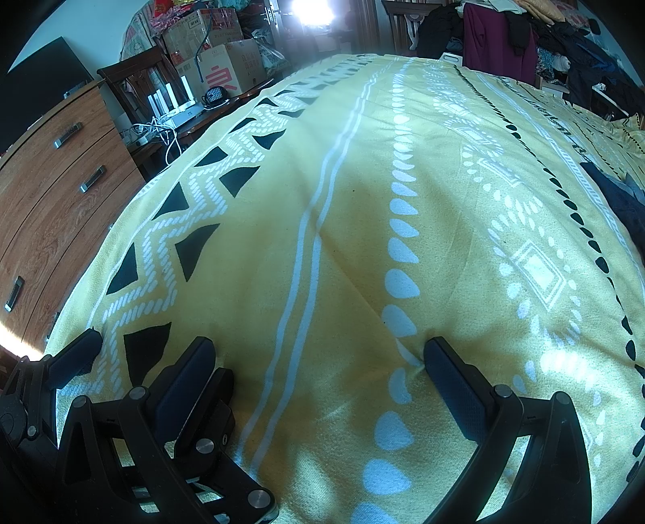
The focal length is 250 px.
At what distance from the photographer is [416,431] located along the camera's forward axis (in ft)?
0.278

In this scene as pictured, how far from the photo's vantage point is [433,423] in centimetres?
8.5

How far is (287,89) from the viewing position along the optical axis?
408mm

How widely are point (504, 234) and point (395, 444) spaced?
0.512 ft

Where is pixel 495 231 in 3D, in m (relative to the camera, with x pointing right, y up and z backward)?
(0.127, 0.027, -0.147)

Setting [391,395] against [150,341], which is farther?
[150,341]

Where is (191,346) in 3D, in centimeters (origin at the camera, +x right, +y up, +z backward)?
(-5.9, -3.5, -9.8)

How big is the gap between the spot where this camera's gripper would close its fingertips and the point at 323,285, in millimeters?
29

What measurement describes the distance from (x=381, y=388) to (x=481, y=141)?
309 millimetres

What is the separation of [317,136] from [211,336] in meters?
0.234

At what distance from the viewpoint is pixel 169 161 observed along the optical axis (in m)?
0.926

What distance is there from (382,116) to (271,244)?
9.91 inches

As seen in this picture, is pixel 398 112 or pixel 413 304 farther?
pixel 398 112

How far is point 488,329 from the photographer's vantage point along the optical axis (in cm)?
11.0

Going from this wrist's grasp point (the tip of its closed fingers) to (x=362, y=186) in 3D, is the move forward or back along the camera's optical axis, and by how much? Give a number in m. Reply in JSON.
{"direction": "forward", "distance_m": 0.060}

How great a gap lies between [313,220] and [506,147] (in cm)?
28.7

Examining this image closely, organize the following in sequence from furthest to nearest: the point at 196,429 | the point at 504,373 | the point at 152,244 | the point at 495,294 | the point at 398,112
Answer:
the point at 398,112, the point at 152,244, the point at 495,294, the point at 504,373, the point at 196,429

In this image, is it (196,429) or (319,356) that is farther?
(319,356)

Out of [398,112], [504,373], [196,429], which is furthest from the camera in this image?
[398,112]

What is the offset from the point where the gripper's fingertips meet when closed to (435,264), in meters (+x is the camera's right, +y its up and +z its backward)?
(0.068, 0.039, -0.010)

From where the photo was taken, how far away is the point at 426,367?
0.104m

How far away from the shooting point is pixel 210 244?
6.65 inches

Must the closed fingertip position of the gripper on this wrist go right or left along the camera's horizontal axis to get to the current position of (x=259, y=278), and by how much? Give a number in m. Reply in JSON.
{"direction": "left", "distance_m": 0.038}

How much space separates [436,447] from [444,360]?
41mm

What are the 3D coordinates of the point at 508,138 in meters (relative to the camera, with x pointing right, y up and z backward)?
(0.274, 0.191, -0.246)

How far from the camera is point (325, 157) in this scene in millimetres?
220

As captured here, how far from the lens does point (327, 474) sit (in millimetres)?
77
